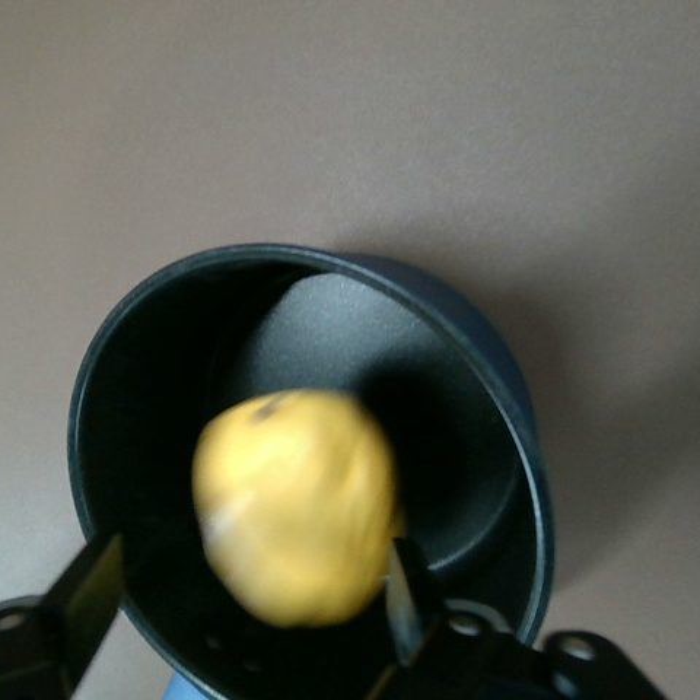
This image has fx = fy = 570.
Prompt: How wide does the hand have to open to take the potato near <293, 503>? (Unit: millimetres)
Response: I'd say 69 mm.

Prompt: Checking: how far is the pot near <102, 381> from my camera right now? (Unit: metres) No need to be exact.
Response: Depth: 0.21 m.

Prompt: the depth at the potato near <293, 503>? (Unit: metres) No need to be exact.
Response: It's roughly 0.18 m from the lens.

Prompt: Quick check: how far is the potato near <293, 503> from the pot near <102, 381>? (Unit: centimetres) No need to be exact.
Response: Roughly 9 cm.

